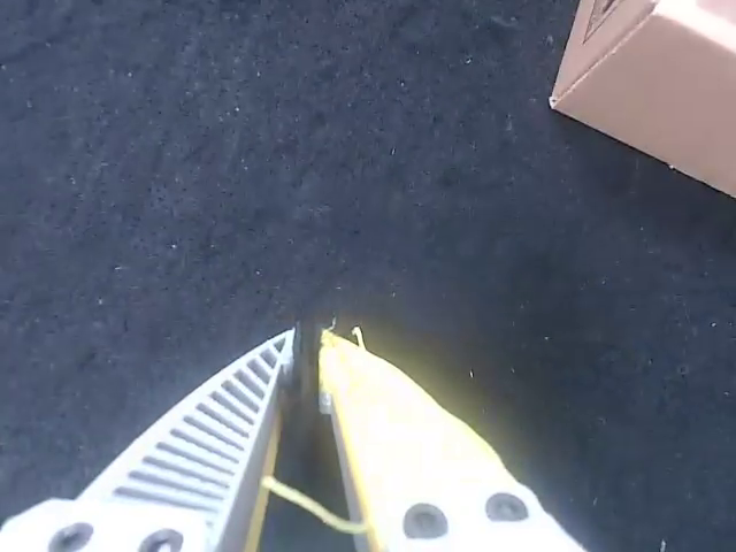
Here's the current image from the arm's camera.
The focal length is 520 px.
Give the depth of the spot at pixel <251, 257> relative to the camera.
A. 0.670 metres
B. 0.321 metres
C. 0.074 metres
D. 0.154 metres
D. 0.154 metres
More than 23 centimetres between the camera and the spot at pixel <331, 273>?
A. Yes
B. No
B. No
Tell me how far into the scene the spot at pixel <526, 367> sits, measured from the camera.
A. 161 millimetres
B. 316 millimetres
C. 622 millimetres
A. 161 millimetres
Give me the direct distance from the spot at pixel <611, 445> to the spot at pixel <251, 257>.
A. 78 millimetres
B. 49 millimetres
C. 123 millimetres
C. 123 millimetres
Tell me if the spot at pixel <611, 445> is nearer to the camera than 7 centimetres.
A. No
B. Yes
A. No
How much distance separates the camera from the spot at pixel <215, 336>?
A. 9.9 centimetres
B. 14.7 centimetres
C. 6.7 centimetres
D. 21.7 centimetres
B. 14.7 centimetres
